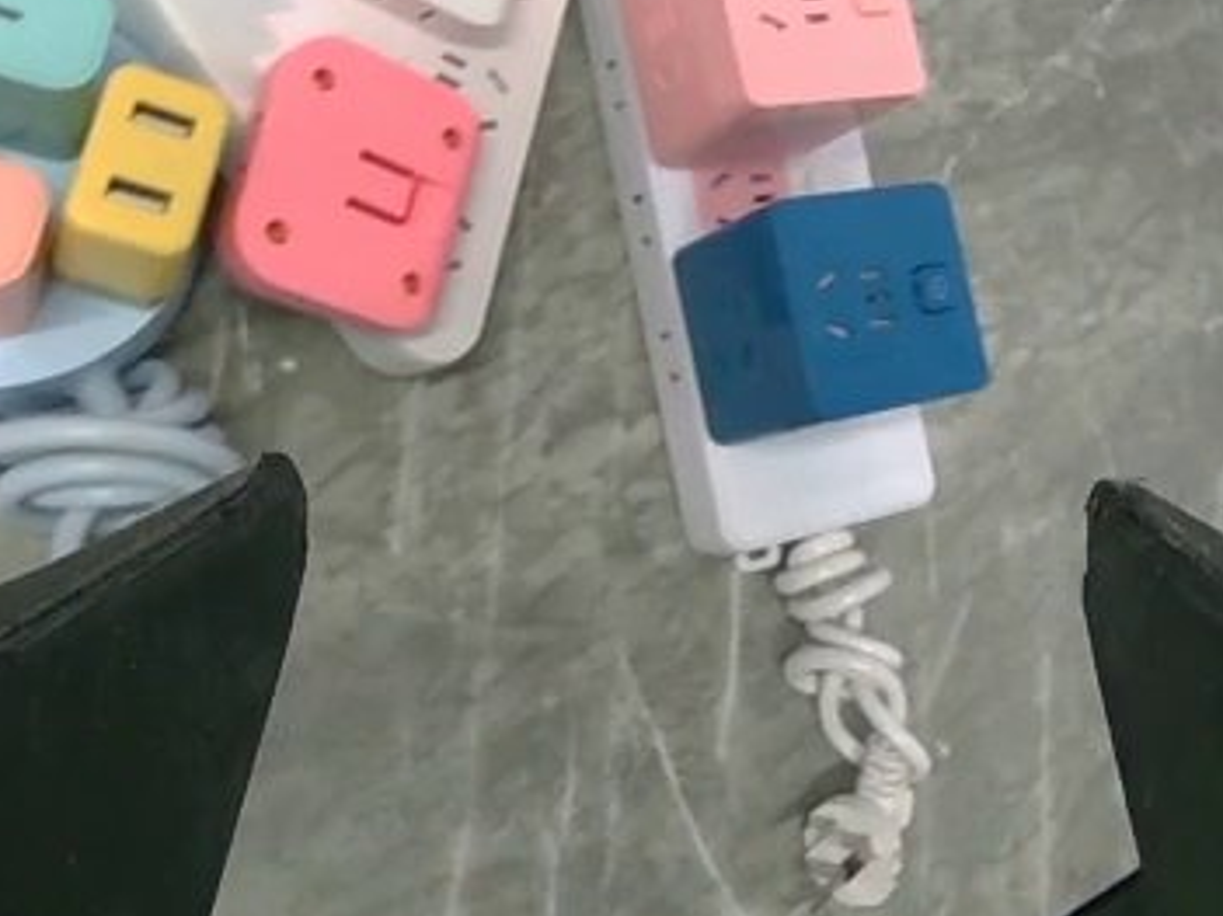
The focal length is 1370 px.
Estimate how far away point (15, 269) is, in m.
0.274
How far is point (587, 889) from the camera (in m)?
0.391
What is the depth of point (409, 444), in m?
0.385
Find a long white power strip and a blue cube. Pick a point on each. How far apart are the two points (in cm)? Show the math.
Long white power strip: pixel (785, 489), depth ≈ 40.6 cm
Blue cube: pixel (831, 301), depth ≈ 35.3 cm
Difference in the image plane ≈ 5.5 cm
Depth difference = 40.6 − 35.3 = 5.3 cm
Straight-line distance = √(difference in the image plane² + depth difference²) = √(5.5² + 5.3²) = 7.6 cm
